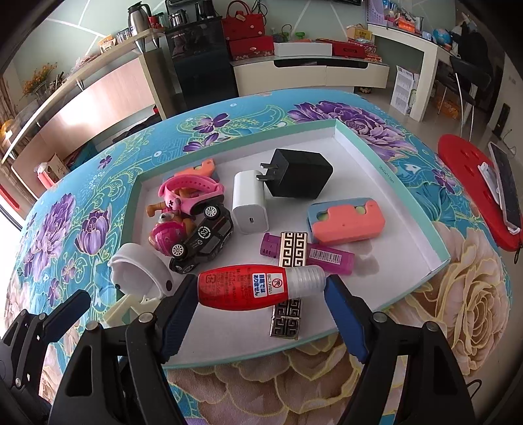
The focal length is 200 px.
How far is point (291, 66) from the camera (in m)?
1.00
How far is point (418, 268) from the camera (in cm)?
14.5
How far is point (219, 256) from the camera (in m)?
0.18
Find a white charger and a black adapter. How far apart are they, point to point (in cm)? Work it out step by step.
White charger: at (249, 213), depth ≈ 16.3 cm
Black adapter: at (295, 173), depth ≈ 16.3 cm
Difference across the image ≈ 5.1 cm
Depth difference = 16.3 − 16.3 = 0.0 cm
Straight-line distance = √(difference across the image² + depth difference²) = √(5.1² + 0.0²) = 5.1 cm
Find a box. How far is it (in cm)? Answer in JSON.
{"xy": [404, 95], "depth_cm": 102.0}
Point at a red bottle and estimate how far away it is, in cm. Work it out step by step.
Pixel: (245, 286)
Opposite edges: (261, 264), (262, 307)
Size in pixels = √((262 − 261)² + (307 − 264)²) = 43 px
Real size ≈ 2.5 cm
Distance = focal length × real size ÷ size in pixels = 200 × 2.5 ÷ 43 = 11.6 cm
